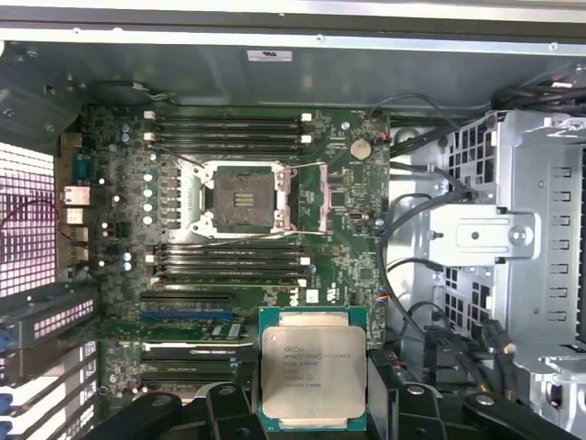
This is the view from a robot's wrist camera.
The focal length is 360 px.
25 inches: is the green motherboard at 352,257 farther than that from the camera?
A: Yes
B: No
B

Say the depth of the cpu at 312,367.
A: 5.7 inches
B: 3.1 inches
A

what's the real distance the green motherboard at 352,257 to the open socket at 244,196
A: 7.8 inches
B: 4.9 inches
B

